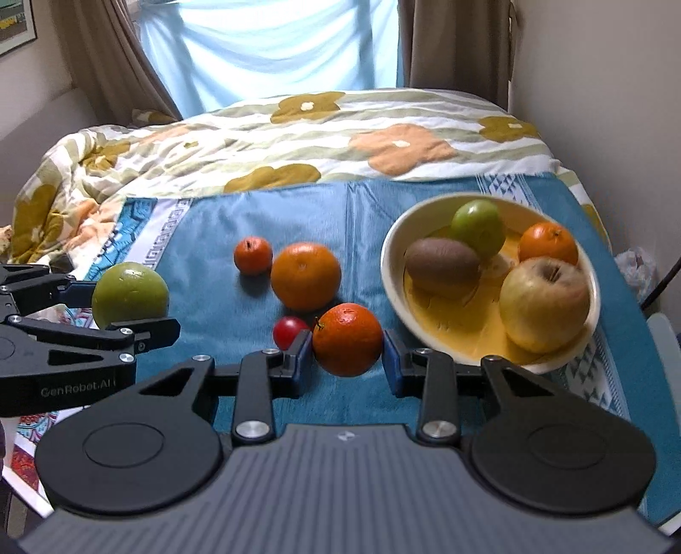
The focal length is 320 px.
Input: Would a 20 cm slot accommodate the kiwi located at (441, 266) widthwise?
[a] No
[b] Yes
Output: b
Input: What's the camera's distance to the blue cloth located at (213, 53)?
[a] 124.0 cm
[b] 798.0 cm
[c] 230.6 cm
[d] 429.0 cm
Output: a
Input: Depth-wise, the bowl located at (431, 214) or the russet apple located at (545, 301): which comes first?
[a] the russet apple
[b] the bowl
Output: a
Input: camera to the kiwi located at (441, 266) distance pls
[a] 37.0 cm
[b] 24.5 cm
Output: b
